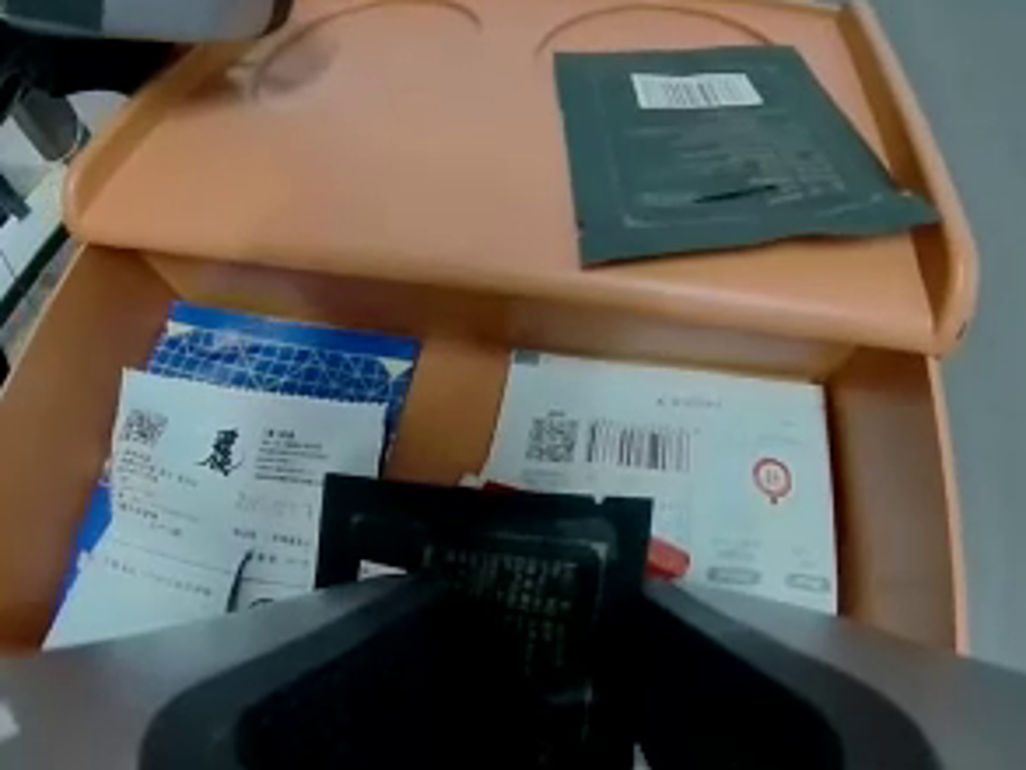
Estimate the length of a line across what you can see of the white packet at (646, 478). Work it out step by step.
True size ≈ 9.5 cm
Opposite edges: (489, 461), (830, 499)
Size in the image = sqrt((830 - 489)^2 + (499 - 461)^2) = 343 px
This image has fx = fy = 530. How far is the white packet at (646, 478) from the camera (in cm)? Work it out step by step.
Depth = focal length * true size / size in the image = 530 * 9.5 / 343 = 14.7 cm
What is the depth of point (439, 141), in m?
0.134
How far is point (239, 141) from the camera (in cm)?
14.0
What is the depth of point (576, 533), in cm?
10.3
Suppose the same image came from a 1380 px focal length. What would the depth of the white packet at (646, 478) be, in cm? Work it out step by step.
Depth = focal length * true size / size in the image = 1380 * 9.5 / 343 = 38.2 cm
